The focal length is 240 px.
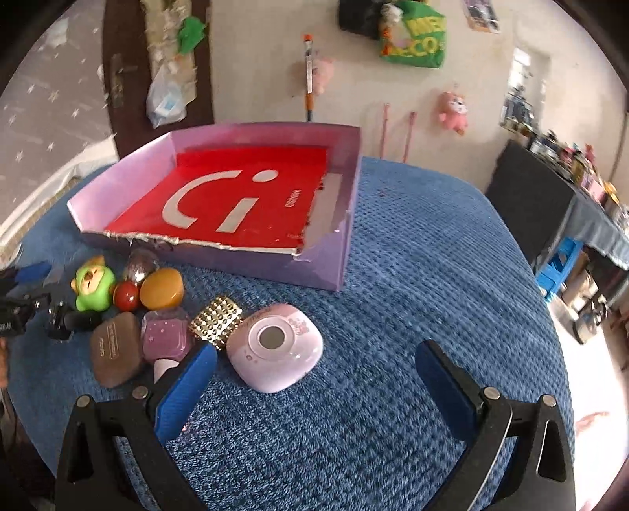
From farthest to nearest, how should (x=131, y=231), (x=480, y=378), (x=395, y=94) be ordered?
1. (x=395, y=94)
2. (x=131, y=231)
3. (x=480, y=378)

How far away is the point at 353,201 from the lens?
0.427ft

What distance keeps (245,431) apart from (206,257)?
11.8cm

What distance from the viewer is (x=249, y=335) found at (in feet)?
0.392

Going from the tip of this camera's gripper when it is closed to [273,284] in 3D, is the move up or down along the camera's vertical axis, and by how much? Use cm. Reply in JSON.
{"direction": "up", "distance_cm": 2.8}

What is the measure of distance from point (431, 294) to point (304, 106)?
4.371ft

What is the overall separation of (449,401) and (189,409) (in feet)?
0.322

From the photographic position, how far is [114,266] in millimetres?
180

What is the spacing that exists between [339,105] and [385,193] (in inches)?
44.07

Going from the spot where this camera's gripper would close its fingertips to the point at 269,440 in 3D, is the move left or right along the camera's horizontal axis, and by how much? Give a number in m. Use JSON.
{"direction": "left", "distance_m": 0.025}

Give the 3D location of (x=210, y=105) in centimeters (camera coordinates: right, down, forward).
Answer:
(-64.4, -102.7, 111.8)

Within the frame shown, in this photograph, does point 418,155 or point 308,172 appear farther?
point 418,155

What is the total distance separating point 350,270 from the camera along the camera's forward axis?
185mm

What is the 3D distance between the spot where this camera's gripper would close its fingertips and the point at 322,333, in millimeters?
18

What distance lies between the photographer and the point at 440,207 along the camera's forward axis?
264 mm

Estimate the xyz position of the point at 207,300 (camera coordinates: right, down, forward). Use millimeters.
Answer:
(-77, 20, 160)

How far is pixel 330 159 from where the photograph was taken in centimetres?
29.8

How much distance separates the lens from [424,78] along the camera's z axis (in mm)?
842

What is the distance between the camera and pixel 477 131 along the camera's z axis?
953 millimetres

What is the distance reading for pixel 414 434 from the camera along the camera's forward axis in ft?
0.332

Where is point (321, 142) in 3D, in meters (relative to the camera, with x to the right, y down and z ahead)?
(0.008, -0.172, 0.286)

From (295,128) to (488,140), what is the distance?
135.9 cm

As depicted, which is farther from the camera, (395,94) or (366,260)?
(395,94)

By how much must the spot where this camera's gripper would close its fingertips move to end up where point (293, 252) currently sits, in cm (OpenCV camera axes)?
(-1.3, -4.8, 1.0)

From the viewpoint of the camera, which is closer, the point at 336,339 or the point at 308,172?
the point at 336,339

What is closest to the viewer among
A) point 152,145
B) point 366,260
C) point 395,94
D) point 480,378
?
point 480,378

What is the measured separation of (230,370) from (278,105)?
1.427 metres
